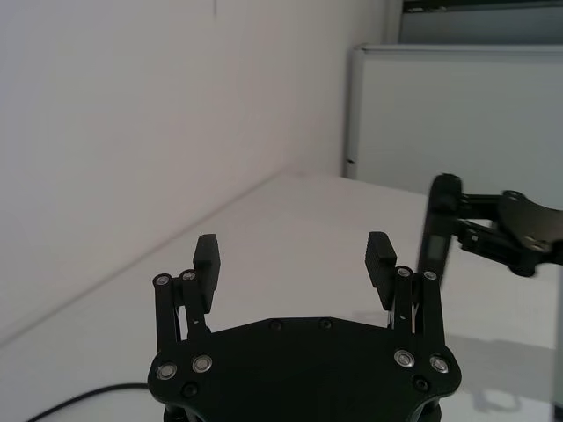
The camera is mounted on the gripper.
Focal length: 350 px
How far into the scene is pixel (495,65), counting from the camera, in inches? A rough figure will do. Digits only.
31
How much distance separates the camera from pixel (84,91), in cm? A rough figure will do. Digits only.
39
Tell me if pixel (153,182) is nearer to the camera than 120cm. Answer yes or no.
yes
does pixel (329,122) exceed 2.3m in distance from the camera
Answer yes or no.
no
